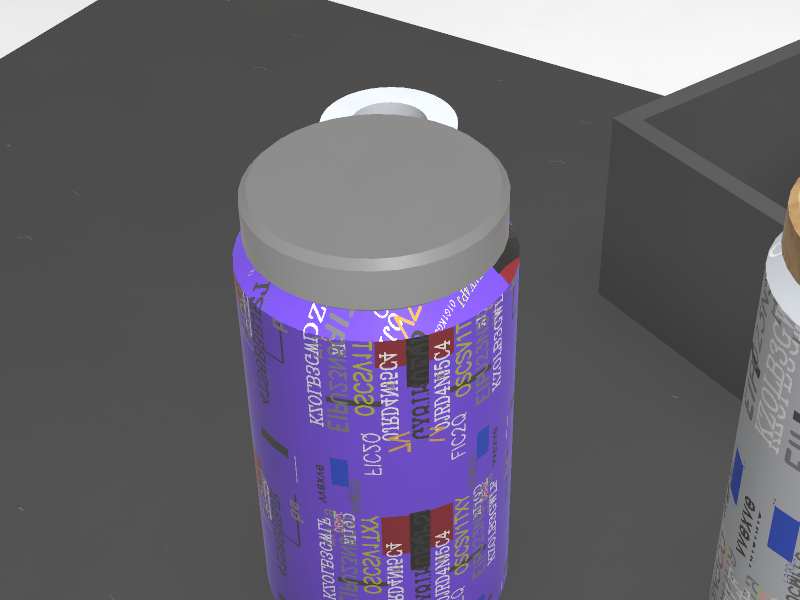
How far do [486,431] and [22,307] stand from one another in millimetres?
236

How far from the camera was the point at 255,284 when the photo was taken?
1.144 ft

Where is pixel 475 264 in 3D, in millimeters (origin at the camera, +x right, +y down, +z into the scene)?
(17, -8, 338)

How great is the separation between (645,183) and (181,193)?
200mm

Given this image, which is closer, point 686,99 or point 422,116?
point 686,99

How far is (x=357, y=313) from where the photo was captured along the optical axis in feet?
1.103

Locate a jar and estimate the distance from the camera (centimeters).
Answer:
(380, 359), 33.9 centimeters

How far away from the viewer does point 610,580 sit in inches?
17.09

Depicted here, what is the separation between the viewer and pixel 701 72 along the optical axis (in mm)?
664

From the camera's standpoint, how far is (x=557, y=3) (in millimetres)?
719

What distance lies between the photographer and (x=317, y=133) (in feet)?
1.206

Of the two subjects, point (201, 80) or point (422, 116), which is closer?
point (422, 116)

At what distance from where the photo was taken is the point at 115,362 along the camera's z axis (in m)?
0.515

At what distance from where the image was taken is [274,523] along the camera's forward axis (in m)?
0.396

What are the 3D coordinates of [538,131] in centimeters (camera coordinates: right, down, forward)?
(5.9, -7.2, 62.8)

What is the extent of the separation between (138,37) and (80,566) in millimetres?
330

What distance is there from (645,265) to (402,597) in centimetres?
17.1

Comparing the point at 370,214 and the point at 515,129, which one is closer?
the point at 370,214
